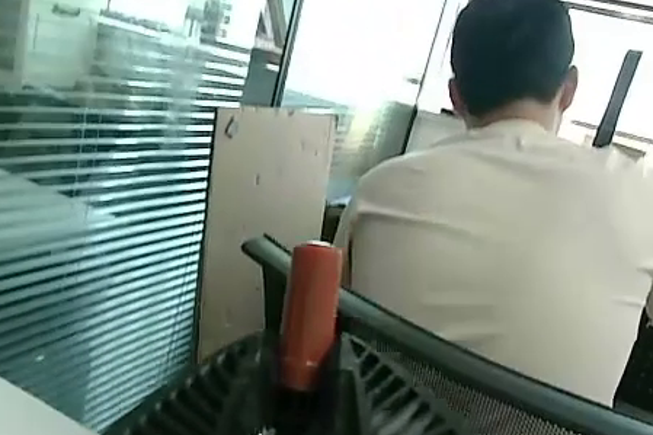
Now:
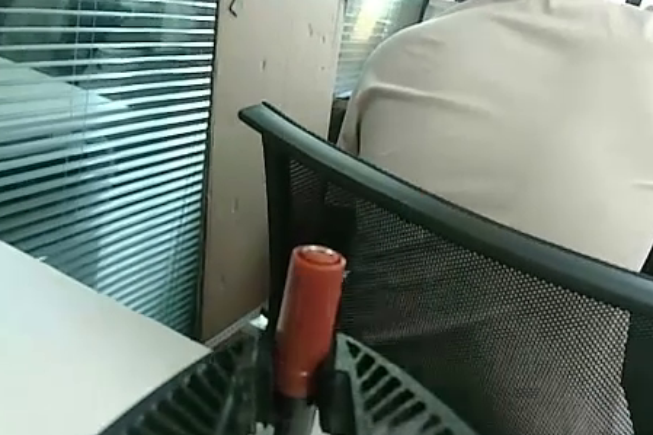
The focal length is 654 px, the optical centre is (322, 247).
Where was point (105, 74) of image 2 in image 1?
[104, 191]
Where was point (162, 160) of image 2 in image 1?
[157, 271]
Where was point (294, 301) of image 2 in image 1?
moved
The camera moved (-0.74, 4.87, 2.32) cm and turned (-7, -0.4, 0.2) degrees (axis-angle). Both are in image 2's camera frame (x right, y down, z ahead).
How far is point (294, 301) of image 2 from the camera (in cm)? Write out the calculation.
Match in image 1: it moved, so can't triangulate
Depth ≈ 12.9 cm
